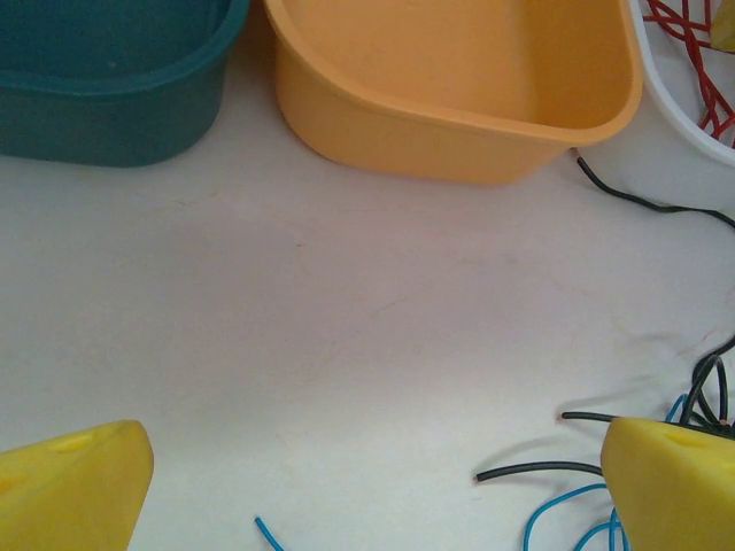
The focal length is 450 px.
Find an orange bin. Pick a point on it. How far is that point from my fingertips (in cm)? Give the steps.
Where the fingertips would meet: at (375, 442), depth ≈ 9.4 cm
Orange bin: at (467, 91), depth ≈ 24.7 cm
Forward = object depth − fingertip depth = 24.7 − 9.4 = 15.3 cm
Right of the fingertips ≈ 5.3 cm
Down from the fingertips ≈ -13.6 cm
Straight-line distance = √(forward² + right² + down²) = √(15.3² + 5.3² + (-13.6)²) = 21.1 cm
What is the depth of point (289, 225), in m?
0.20
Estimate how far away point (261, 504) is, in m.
0.16
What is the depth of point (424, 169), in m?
0.20
